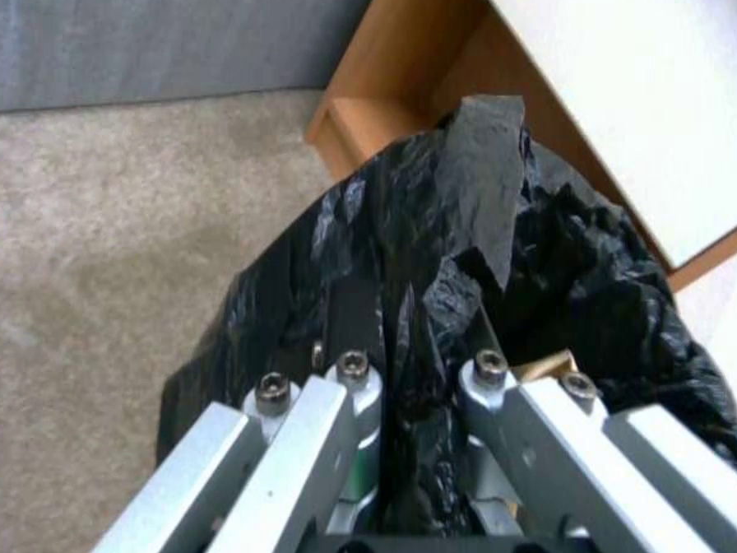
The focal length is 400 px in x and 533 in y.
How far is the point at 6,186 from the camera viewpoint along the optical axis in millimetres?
319

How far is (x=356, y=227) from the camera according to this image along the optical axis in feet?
0.450

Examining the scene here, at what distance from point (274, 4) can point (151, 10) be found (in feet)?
0.466

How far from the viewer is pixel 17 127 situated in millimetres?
340

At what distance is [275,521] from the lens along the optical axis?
6.1 cm

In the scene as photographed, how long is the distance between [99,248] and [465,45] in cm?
61.1

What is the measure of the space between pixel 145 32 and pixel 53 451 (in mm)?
282

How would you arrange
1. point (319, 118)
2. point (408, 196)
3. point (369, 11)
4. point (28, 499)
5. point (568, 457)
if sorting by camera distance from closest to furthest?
point (568, 457), point (408, 196), point (28, 499), point (369, 11), point (319, 118)

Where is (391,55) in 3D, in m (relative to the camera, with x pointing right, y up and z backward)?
(0.032, 0.234, -0.566)

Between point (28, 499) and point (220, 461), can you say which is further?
point (28, 499)

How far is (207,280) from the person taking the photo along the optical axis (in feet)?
1.321

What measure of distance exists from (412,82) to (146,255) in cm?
47.0

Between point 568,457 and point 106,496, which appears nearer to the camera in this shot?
point 568,457

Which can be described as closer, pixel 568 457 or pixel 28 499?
pixel 568 457

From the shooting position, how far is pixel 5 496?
25.0 centimetres

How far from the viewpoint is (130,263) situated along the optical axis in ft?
1.178

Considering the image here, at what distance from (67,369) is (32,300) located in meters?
0.049

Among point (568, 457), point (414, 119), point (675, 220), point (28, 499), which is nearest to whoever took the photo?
point (568, 457)

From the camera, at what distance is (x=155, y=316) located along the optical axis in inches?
13.97

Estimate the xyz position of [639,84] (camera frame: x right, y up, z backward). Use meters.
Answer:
(0.231, 0.123, -0.345)

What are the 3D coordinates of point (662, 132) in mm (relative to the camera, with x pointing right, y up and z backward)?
(250, 92, -344)

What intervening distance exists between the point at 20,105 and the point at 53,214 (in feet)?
0.258

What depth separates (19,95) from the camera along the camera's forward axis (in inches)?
13.02
